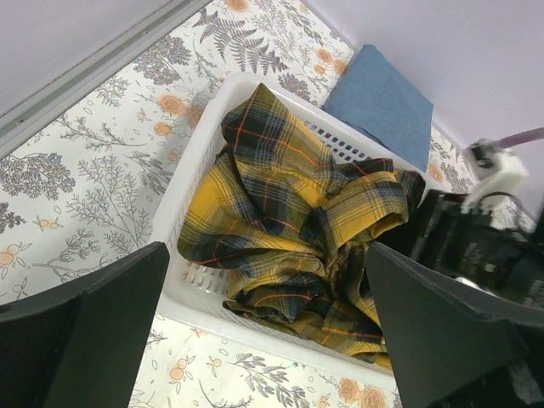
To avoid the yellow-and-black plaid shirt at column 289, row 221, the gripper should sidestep left.
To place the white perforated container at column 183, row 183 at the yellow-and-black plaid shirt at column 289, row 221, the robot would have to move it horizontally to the right in the image.
